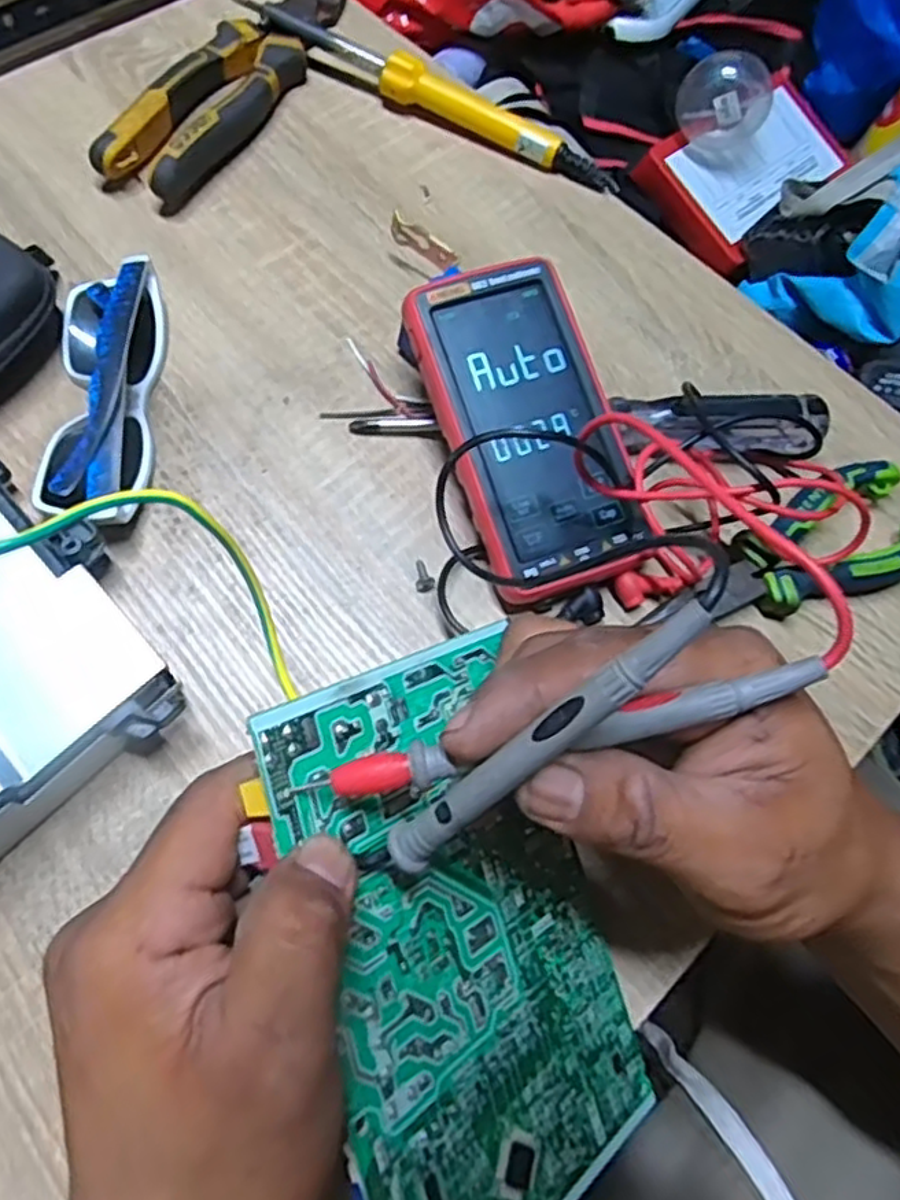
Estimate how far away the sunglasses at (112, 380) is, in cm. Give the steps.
Edge pixels: (132, 257), (90, 500)
Real span ≈ 11.6 cm
Span in the image = √((132 − 90)² + (500 − 257)²) = 247 px
Focal length ≈ 790 px
Depth = focal length × real span ÷ span in the image = 790 × 11.6 ÷ 247 = 37.1 cm
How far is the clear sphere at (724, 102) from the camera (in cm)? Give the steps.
Edge pixels: (721, 50), (721, 153)
Real span ≈ 11.2 cm
Span in the image = 153 − 50 = 103 px
Depth = focal length × real span ÷ span in the image = 790 × 11.2 ÷ 103 = 85.9 cm
